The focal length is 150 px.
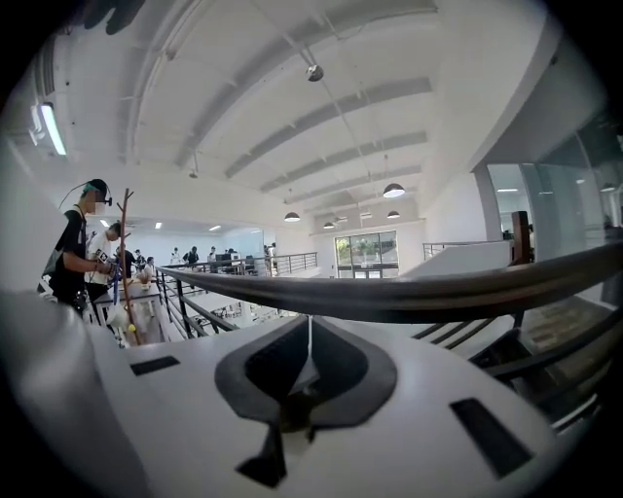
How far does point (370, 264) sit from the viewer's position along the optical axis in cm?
602.3

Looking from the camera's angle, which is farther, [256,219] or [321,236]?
[321,236]

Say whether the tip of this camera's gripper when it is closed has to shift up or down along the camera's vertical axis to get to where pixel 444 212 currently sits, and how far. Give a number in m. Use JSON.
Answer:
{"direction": "up", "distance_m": 0.930}

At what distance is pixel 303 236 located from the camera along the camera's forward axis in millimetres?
6410

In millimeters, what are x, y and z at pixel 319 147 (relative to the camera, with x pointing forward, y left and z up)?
(3551, -198, 2633)

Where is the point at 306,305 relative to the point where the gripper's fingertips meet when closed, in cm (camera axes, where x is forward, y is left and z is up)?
(21.3, 0.7, -8.7)

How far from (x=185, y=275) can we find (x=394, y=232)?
650.1 centimetres

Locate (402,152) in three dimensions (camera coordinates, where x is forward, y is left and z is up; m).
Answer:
(3.402, -2.571, 2.642)

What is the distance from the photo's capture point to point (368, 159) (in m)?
3.835

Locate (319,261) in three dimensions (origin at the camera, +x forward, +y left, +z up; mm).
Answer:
(6619, -333, -753)

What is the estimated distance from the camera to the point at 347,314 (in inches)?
10.84

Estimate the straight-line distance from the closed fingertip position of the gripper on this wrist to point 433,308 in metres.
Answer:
0.232

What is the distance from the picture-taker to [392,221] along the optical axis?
566.8 centimetres

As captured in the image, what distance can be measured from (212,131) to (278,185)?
118.23 inches

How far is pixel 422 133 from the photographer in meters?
2.700

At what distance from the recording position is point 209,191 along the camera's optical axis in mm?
4160

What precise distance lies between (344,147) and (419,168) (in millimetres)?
2765

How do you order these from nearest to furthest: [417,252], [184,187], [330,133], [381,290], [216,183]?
[381,290] < [330,133] < [184,187] < [216,183] < [417,252]

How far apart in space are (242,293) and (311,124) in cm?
349.0

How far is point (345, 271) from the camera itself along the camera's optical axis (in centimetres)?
641.1

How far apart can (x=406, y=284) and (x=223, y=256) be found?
570.0 centimetres

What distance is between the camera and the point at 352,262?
20.691ft

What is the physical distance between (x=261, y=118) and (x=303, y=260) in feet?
16.718

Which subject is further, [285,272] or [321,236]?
[321,236]

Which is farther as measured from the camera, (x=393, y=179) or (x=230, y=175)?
(x=393, y=179)

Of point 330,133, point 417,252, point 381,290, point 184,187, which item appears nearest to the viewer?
point 381,290

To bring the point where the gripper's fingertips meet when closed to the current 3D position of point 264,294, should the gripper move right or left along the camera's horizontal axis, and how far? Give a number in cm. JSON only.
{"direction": "left", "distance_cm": 12.7}
